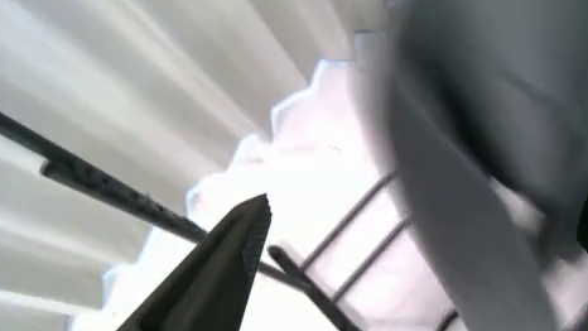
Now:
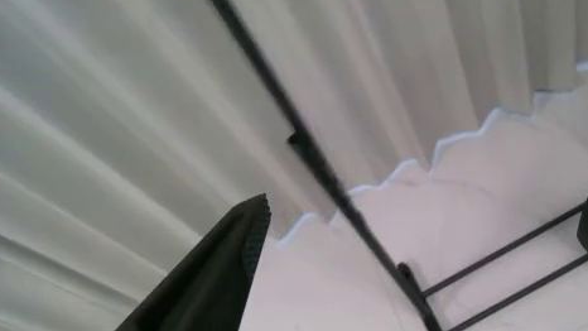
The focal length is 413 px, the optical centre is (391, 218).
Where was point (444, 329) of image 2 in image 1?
[330, 295]
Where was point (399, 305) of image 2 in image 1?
[280, 287]
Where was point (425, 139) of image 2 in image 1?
[256, 113]
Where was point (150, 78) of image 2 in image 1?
out of view
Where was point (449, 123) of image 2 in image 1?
[277, 87]
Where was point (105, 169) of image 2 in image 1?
out of view
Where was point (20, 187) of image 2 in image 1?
out of view
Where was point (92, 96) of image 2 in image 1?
out of view
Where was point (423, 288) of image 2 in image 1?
[299, 263]
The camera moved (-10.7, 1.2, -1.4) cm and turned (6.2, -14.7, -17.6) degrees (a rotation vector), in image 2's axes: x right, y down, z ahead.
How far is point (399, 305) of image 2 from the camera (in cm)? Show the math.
Same point in image 1: (280, 287)
Lens distortion: small
Corrected for the turn = (280, 287) rotated by (-6.2, 14.7, 17.6) degrees = (364, 309)
Parallax in x = 364 − 399 = -35 px
Pixels from centre = 364 − 391 = -27 px
Depth = (focal length × move right − pixels from centre × move ahead) / parallax = (413 × (-10.7) − (-27) × (-1.4)) / (-35) = (-4419.1 − 37.8) / (-35) = -4456.9 / (-35) = 127.3 cm
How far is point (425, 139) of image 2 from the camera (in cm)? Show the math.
Same point in image 1: (256, 113)
Lens distortion: small
Corrected for the turn = (256, 113) rotated by (-6.2, 14.7, 17.6) degrees = (395, 144)
Parallax in x = 395 − 425 = -30 px
Pixels from centre = 395 − 391 = 4 px
Depth = (focal length × move right − pixels from centre × move ahead) / parallax = (413 × (-10.7) − 4 × (-1.4)) / (-30) = (-4419.1 − (-5.6)) / (-30) = -4413.5 / (-30) = 147.1 cm
